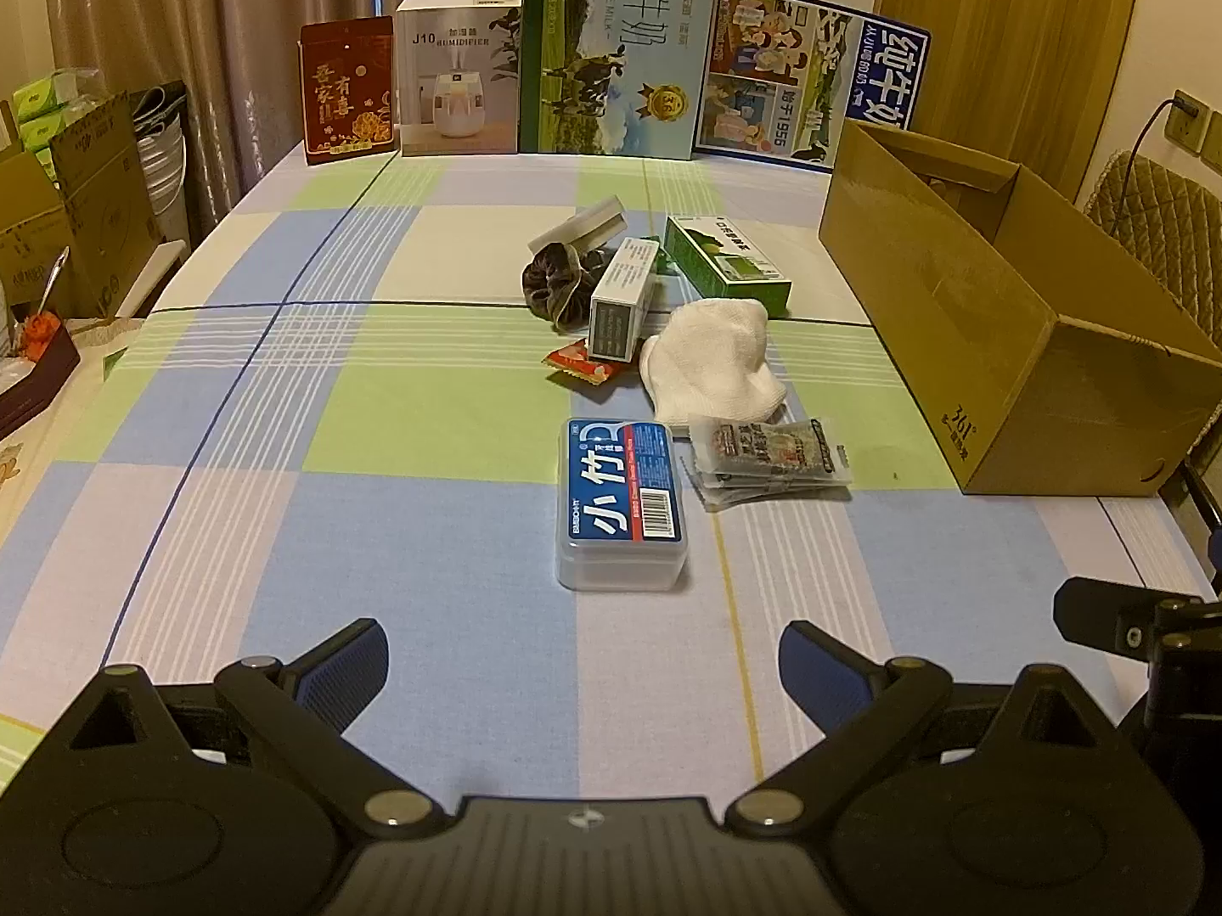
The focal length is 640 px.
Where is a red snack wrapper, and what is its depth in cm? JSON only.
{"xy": [586, 362], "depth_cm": 36.7}
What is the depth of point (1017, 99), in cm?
69.5
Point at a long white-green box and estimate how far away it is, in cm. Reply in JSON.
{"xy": [622, 294], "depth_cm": 35.5}
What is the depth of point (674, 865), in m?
0.052
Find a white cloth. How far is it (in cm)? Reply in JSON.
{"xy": [711, 362], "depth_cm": 33.2}
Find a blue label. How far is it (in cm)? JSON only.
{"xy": [619, 502], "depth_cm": 27.0}
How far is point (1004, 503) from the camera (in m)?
0.323
